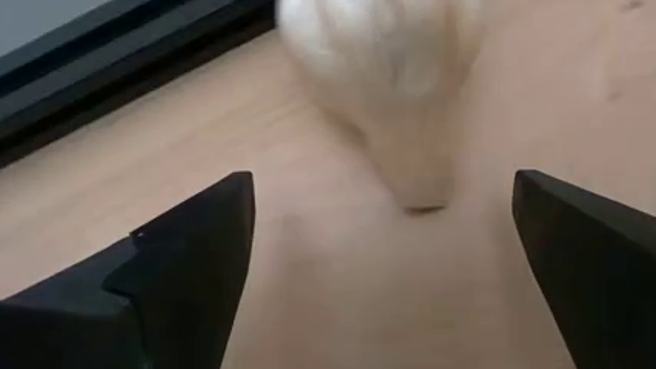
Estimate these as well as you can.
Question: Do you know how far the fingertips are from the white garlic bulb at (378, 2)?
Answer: 43 mm from the fingertips.

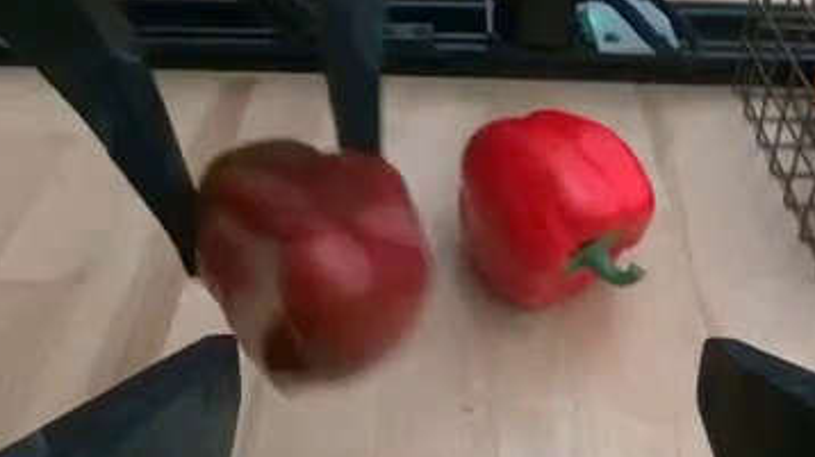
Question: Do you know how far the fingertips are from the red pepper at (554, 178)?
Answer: 194 mm from the fingertips.

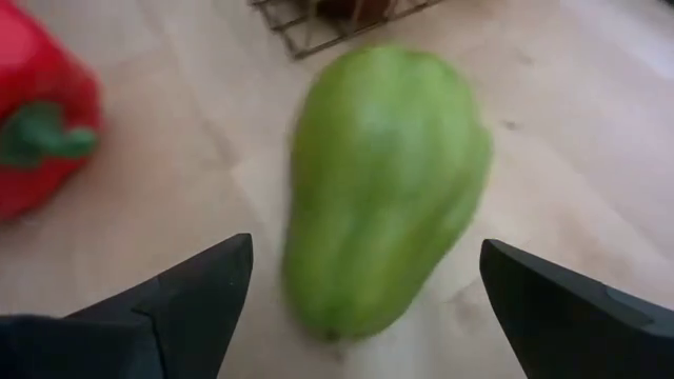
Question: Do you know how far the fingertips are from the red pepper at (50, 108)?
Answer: 124 mm from the fingertips.

